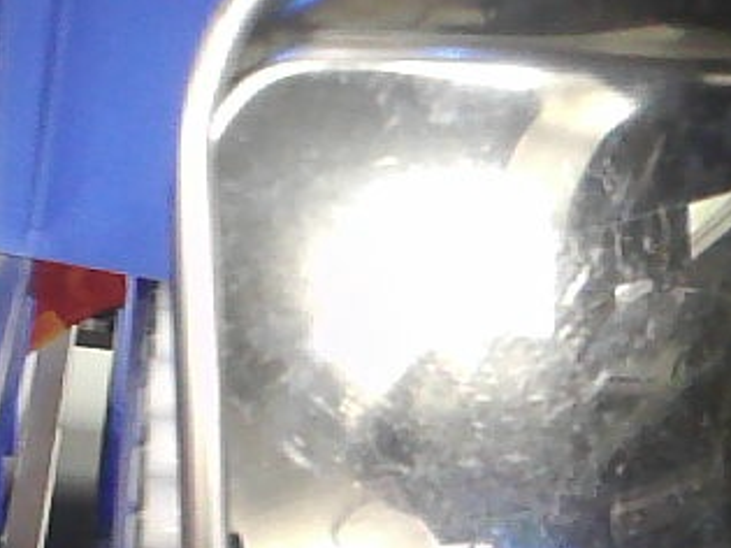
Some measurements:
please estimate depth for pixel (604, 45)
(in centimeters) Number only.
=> 20.2
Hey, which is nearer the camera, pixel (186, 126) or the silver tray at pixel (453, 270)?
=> pixel (186, 126)
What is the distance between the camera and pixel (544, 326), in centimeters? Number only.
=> 21.0
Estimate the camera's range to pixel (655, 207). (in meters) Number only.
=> 0.216
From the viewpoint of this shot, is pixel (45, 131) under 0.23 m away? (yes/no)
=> no
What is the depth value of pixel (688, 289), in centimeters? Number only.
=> 21.9
